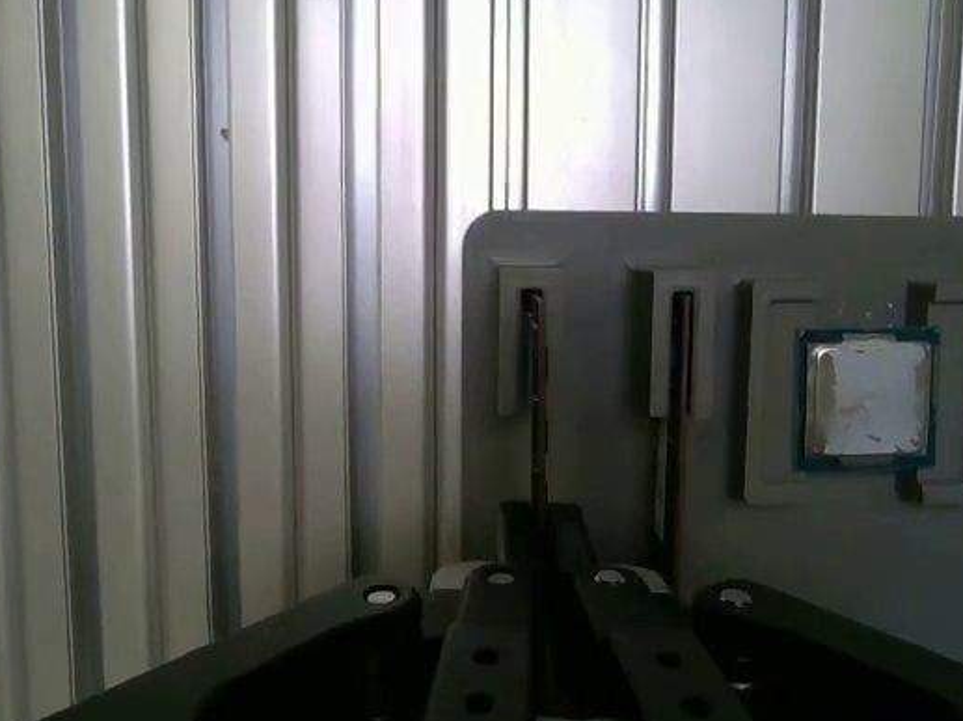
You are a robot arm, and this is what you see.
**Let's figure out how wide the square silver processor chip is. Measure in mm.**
about 32 mm

